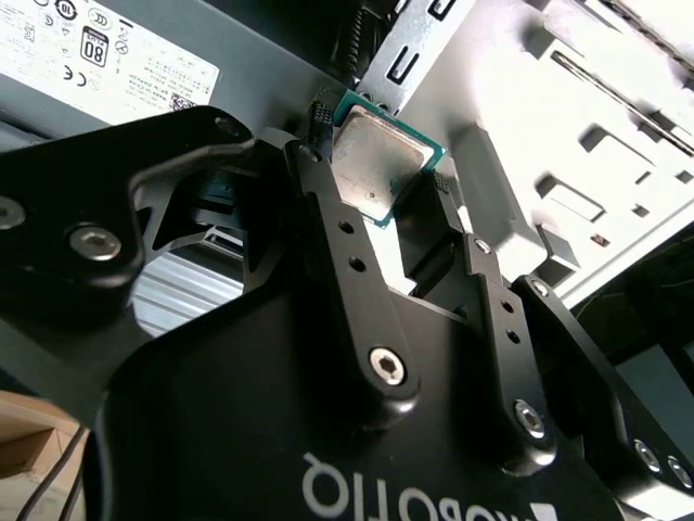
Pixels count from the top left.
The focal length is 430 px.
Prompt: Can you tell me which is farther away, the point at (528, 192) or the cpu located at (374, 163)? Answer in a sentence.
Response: Comparing the cpu located at (374, 163) and the point at (528, 192), the more distant object is the point at (528, 192).

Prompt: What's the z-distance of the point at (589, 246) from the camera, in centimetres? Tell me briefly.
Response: The point at (589, 246) is at a depth of 39.6 centimetres.

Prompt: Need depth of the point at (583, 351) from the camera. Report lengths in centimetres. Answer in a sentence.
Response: From where the picture was taken, the point at (583, 351) is about 10.8 centimetres away.

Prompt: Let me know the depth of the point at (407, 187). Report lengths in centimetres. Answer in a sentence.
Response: From where the picture was taken, the point at (407, 187) is about 15.3 centimetres away.

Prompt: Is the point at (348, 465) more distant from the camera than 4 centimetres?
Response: yes

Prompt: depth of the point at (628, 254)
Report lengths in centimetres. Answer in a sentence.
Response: The distance between the lens and the point at (628, 254) is 39.9 centimetres.

